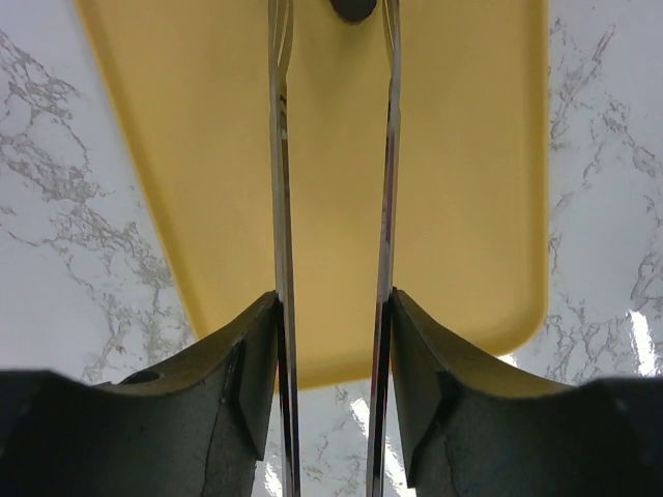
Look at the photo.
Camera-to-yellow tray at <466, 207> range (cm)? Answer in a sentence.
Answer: The yellow tray at <466, 207> lies at roughly 24.0 centimeters from the camera.
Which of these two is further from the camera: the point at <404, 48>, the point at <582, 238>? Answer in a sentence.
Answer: Checking the point at <404, 48> against the point at <582, 238>, the farther from the camera turns out to be the point at <582, 238>.
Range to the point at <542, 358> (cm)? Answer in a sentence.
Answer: Relative to the camera, the point at <542, 358> sits at a depth of 28.4 centimeters.
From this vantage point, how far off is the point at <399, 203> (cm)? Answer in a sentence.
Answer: Seen from the camera, the point at <399, 203> lies at a depth of 23.7 centimeters.
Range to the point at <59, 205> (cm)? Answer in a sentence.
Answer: Relative to the camera, the point at <59, 205> sits at a depth of 23.4 centimeters.
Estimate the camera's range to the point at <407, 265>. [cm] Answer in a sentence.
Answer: The point at <407, 265> is at a depth of 25.1 centimeters.
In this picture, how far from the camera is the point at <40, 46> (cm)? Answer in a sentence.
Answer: The scene depth at the point at <40, 46> is 20.5 centimeters.
